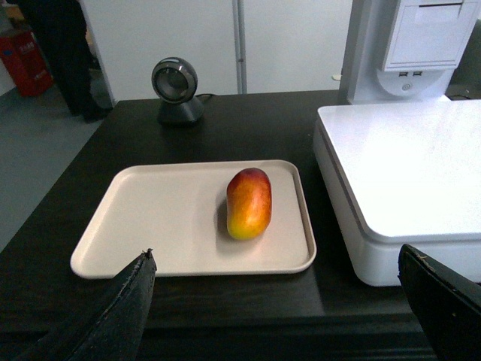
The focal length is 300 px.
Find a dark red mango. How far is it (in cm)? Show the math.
Position in the image: (248, 204)
Endpoints: (226, 204), (272, 204)
Size in the image = 272 − 226 = 46 px
True size ≈ 5.9 cm
Distance from the camera = focal length × true size / size in the image = 300 × 5.9 / 46 = 38.5 cm
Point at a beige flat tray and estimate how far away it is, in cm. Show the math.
Position in the image: (166, 218)
Endpoints: (90, 222), (308, 216)
Size in the image = √((308 − 90)² + (222 − 216)²) = 218 px
True size ≈ 30.4 cm
Distance from the camera = focal length × true size / size in the image = 300 × 30.4 / 218 = 41.8 cm
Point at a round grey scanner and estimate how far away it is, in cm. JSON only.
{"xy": [178, 90], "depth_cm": 63.2}
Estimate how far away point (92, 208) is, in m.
0.46
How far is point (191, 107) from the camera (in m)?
0.66
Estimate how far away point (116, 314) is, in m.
0.08
